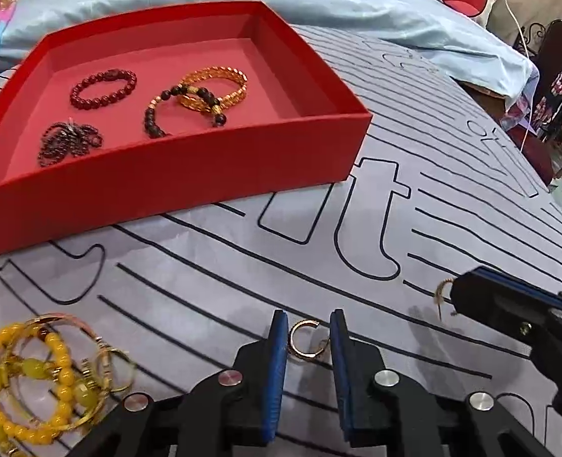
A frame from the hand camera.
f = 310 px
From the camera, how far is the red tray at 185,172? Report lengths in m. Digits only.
0.137

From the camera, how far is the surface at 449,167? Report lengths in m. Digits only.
0.214

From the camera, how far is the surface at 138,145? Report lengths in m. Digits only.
0.115

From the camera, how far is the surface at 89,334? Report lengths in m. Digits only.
0.118

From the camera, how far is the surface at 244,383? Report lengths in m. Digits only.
0.076

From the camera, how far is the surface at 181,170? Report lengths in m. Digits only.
0.135

